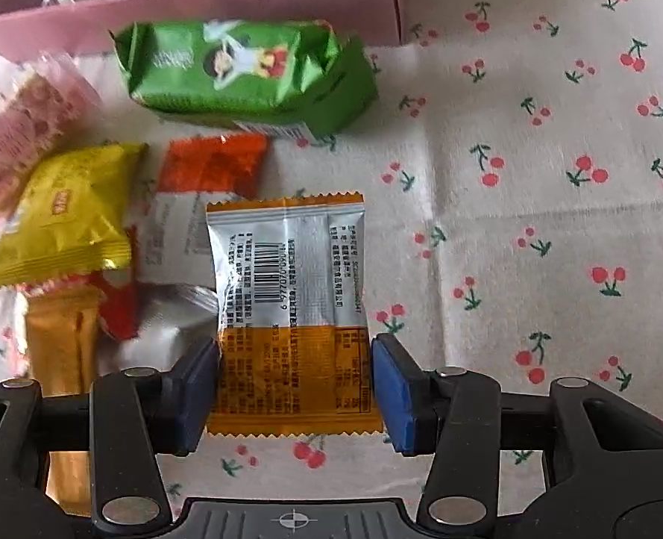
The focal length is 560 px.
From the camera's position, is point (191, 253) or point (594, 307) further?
point (191, 253)

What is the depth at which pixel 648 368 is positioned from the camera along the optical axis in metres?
0.17

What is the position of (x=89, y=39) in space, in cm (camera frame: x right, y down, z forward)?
(-12.9, -12.1, 25.9)

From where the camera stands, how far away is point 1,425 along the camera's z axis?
0.07m

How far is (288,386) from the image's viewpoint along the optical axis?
13.0 cm

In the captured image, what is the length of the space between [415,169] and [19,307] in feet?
0.60

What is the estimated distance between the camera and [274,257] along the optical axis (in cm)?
14.0

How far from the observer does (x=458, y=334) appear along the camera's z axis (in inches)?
7.69

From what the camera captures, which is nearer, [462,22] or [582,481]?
[582,481]

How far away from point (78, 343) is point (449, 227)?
5.84 inches

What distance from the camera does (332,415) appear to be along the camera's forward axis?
0.419 ft

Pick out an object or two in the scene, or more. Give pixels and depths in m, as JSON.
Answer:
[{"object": "golden bar", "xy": [67, 356], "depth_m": 0.198}, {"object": "pink box", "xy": [182, 1], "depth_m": 0.220}, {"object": "cherry-print tablecloth", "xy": [630, 147], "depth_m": 0.198}, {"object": "yellow pack", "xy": [71, 214], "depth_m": 0.207}, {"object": "green pack", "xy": [246, 72], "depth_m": 0.194}, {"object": "orange packet", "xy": [212, 162], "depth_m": 0.231}]

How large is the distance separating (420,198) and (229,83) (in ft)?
0.28

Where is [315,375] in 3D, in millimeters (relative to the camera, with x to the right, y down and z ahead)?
(-4, 25, 131)

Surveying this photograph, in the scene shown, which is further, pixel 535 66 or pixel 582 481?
pixel 535 66

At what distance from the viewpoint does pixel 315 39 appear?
7.36 inches

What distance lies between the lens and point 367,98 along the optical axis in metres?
0.22

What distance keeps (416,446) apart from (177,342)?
130 millimetres
